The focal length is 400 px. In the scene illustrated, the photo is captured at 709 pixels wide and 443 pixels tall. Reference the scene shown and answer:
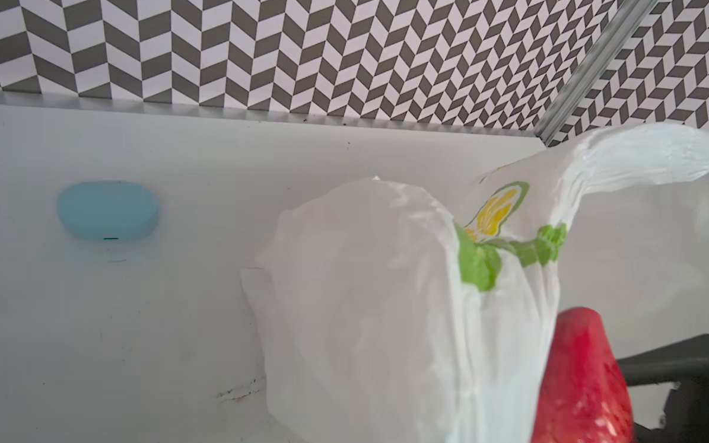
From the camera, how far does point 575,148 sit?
0.366ft

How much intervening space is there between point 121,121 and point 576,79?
2.255 ft

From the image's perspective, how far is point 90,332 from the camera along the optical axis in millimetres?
316

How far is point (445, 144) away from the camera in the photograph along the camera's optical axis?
0.607 m

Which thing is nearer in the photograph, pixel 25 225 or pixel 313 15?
pixel 25 225

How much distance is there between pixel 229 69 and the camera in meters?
0.471

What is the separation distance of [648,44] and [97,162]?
2.476ft

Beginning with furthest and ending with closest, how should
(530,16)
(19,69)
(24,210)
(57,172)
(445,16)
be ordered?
(530,16) > (445,16) > (19,69) > (57,172) > (24,210)

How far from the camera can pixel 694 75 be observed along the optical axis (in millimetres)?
513

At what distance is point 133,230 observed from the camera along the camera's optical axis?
14.01 inches

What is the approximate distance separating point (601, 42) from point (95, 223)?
2.400ft

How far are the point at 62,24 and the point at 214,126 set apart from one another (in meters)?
0.135

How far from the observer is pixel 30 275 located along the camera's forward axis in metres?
0.330

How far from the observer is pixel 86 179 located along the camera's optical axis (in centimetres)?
38.8

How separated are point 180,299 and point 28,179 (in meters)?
0.150

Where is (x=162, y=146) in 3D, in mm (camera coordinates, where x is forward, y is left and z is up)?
(434, 179, 68)

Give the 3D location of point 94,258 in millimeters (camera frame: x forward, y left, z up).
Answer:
(348, 190, -27)

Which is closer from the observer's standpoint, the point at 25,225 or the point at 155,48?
the point at 25,225

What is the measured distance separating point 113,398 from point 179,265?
0.329 ft

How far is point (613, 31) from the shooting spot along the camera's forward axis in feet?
1.945

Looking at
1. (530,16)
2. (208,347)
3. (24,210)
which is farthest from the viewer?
(530,16)

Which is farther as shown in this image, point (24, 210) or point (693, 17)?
point (693, 17)

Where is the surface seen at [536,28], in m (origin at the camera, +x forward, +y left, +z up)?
(0.553, -0.277, 0.272)
